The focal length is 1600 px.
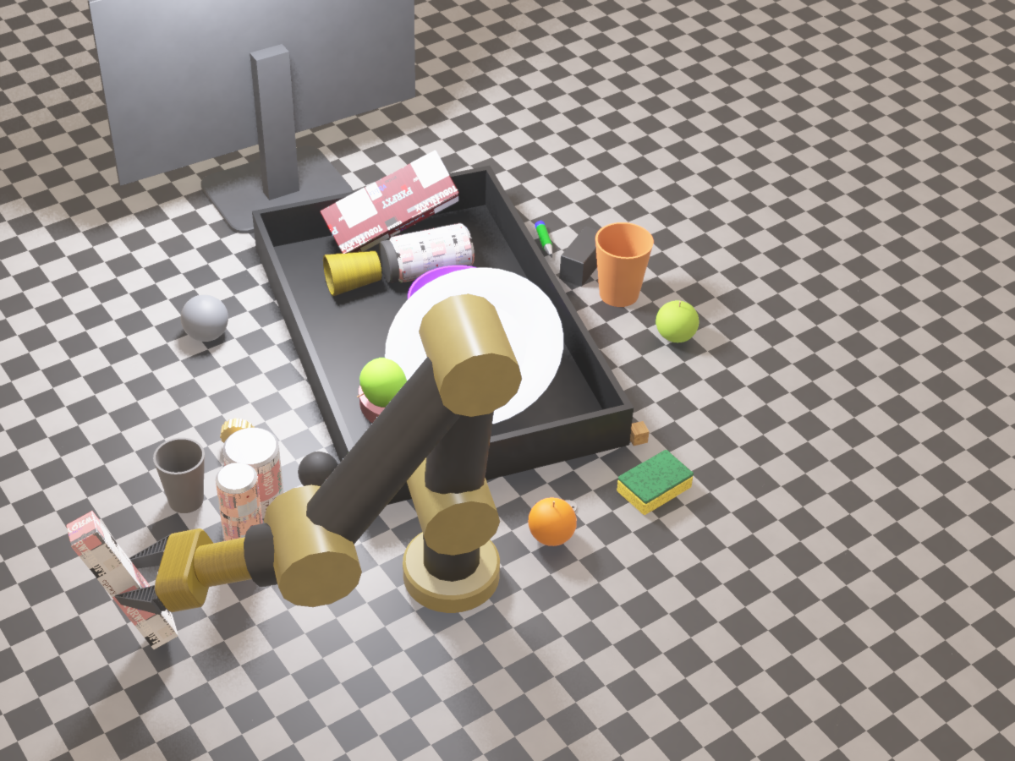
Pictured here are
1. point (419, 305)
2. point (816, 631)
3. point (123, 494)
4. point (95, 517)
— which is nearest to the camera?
point (95, 517)

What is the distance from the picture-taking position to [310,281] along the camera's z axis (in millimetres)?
2529

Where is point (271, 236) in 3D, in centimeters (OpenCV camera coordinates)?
(-37.8, -23.1, 257.4)

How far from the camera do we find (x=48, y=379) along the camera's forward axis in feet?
7.733

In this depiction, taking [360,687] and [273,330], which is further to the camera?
[273,330]

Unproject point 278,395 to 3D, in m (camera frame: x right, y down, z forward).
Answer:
(-0.335, 0.022, 2.347)

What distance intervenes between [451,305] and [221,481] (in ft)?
1.383

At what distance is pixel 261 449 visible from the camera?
2.115m

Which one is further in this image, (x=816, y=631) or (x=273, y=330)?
(x=273, y=330)

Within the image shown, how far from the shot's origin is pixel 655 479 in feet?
7.240

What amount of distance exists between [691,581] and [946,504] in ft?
1.298

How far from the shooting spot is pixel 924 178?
9.123ft

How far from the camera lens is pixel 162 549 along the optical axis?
1.946 meters

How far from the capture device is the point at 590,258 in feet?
8.308

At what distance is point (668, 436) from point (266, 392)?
58.9 cm

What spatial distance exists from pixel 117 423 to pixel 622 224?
0.821 meters

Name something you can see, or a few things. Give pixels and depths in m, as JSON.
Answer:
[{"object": "block", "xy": [579, 258], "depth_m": 2.518}, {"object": "ball", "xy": [315, 468], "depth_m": 2.172}]

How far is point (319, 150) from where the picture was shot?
2.773m
